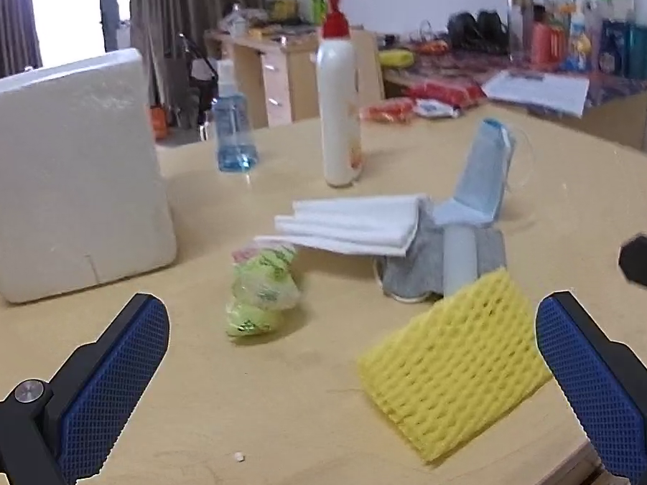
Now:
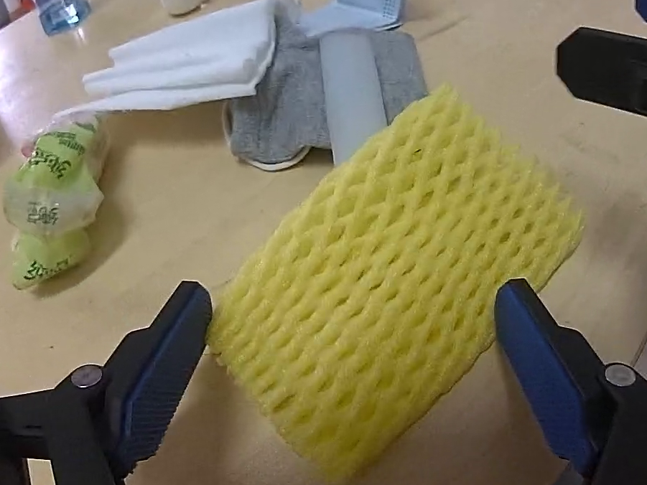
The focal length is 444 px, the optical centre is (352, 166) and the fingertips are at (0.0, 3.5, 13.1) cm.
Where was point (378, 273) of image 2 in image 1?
[459, 358]
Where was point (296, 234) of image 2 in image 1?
[420, 327]
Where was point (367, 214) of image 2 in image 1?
[457, 327]
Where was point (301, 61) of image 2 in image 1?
[431, 239]
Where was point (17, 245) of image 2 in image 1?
[233, 310]
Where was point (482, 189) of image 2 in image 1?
[516, 325]
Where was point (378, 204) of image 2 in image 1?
[463, 323]
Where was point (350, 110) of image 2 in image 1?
[457, 274]
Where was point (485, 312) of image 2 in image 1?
[520, 384]
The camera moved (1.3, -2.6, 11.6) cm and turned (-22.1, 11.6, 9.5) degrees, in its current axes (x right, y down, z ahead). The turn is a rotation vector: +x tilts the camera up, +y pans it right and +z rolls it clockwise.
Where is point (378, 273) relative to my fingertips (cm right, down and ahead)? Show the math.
In image 1: (459, 358)
Lens distortion: too large to triangulate
Depth: about 11.4 cm
Right of the camera = (x - centre x) * depth / focal length = (378 - 352) * 11.4 / 444 = 0.7 cm
Down from the camera = (y - centre y) * depth / focal length = (273 - 166) * 11.4 / 444 = 2.7 cm
Offset = (right, down, depth) - fingertips = (0.7, 2.7, 11.4) - (0.0, 3.5, 13.1) = (0.7, -0.8, -1.7) cm
Between the fingers? maybe
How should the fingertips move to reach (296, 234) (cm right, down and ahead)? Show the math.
In image 1: (420, 327)
Lens distortion: too large to triangulate
Depth: about 11.6 cm
Right of the camera = (x - centre x) * depth / focal length = (296 - 352) * 11.6 / 444 = -1.5 cm
Down from the camera = (y - centre y) * depth / focal length = (234 - 166) * 11.6 / 444 = 1.8 cm
Offset = (right, down, depth) - fingertips = (-1.5, 1.8, 11.6) - (0.0, 3.5, 13.1) = (-1.5, -1.7, -1.5) cm
Between the fingers? no
